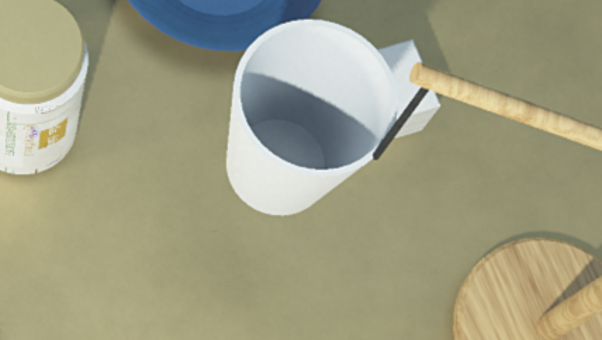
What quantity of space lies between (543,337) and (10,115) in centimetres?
35.6

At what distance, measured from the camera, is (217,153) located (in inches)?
38.27

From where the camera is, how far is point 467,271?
97.9cm

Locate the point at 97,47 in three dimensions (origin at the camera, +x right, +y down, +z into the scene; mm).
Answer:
(-129, -78, 979)

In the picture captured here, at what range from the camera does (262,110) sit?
0.818 meters

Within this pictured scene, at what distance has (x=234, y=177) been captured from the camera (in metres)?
0.804

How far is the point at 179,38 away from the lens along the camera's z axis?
969 mm

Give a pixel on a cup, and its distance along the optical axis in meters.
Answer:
(305, 114), 0.823 meters

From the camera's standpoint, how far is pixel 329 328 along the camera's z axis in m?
0.950

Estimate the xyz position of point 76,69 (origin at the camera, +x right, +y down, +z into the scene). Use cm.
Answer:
(-12.1, -5.4, 83.3)

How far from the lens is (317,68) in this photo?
2.566 ft

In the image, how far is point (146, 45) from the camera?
986mm
